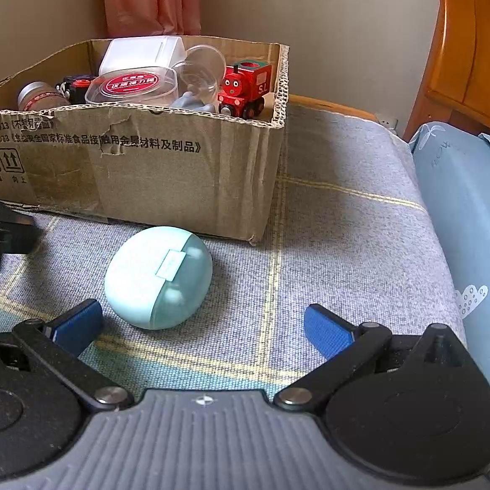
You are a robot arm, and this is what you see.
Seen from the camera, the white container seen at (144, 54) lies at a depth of 29.6 centimetres.
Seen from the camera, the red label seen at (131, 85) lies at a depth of 22.0 centimetres.
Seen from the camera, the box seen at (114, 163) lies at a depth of 15.9 centimetres.
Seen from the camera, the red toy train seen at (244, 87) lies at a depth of 24.1 centimetres.
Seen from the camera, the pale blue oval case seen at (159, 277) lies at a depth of 14.2 centimetres.
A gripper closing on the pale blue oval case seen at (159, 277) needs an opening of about 5.0 centimetres.
